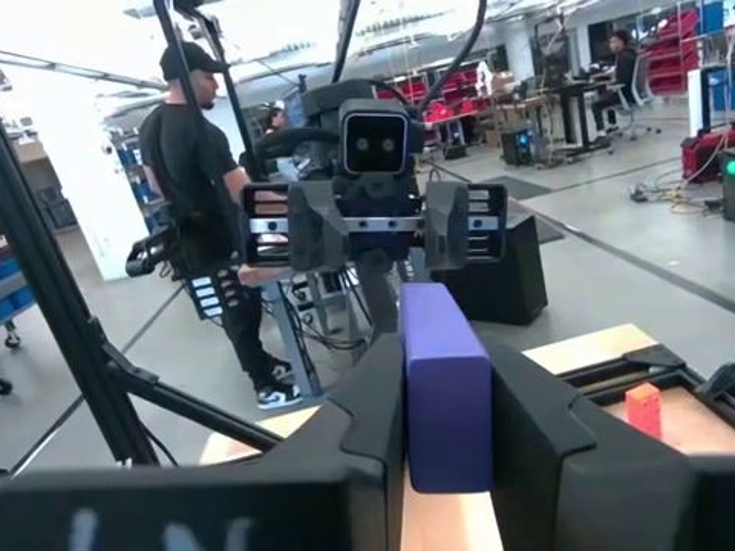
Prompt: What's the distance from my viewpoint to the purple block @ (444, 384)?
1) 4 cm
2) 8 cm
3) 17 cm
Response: 2

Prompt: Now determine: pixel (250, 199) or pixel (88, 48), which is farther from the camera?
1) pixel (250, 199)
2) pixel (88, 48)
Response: 2

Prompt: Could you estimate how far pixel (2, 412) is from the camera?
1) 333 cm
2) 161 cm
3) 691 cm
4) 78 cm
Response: 1

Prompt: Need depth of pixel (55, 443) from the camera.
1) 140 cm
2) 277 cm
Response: 2

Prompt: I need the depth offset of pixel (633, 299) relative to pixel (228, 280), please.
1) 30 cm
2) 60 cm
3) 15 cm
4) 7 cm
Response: 2

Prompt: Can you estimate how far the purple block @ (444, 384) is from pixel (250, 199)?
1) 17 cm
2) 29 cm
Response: 2

